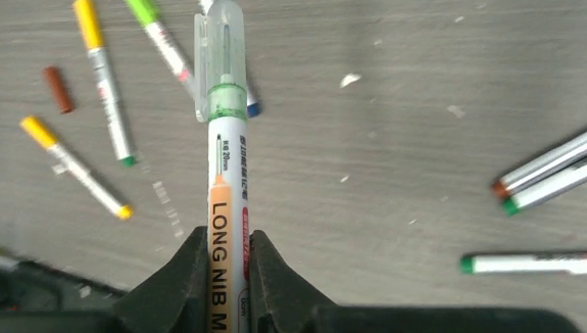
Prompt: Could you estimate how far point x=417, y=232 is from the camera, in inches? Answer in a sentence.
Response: The camera is separated from point x=417, y=232 by 11.2 in.

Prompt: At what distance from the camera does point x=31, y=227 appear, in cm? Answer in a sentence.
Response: The estimated depth of point x=31, y=227 from the camera is 41.6 cm.

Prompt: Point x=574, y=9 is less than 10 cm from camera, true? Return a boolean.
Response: False

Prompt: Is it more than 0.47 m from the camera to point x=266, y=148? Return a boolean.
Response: False

